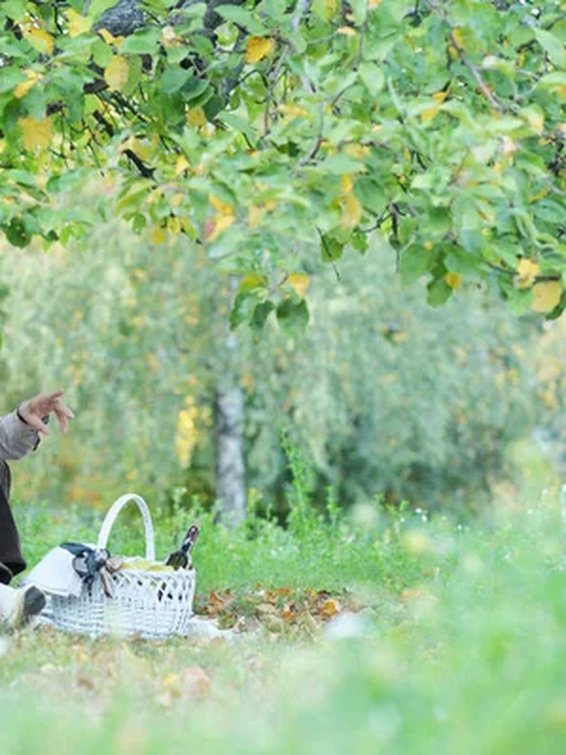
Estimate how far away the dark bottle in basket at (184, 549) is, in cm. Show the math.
Edges: (197, 525), (168, 566)
Physical size ≈ 19.1 cm
Apparent size = √((197 - 168)² + (566 - 525)²) = 50 px
Focal length ≈ 3000 px
Distance = focal length × physical size / apparent size = 3000 × 19.1 / 50 = 1146.0 cm
